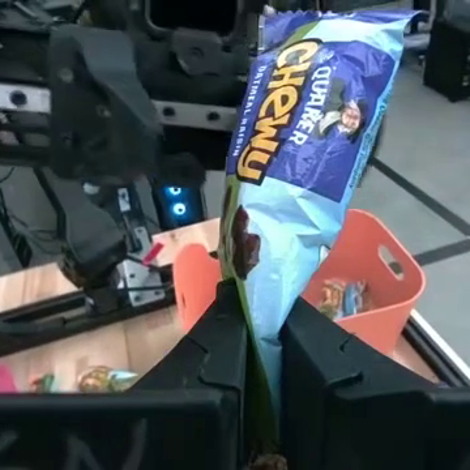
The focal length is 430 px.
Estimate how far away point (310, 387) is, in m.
0.067
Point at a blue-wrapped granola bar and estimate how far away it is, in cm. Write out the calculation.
Pixel: (320, 78)
Edges: (226, 184), (342, 220)
Apparent span = √((342 - 226)² + (220 - 184)²) = 121 px
Physical span ≈ 2.6 cm
Depth = focal length · physical span / apparent span = 430 · 2.6 / 121 = 9.2 cm
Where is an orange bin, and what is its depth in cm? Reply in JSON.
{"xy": [370, 259], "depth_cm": 57.7}
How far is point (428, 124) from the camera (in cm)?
284.7
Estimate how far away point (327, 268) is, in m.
0.621
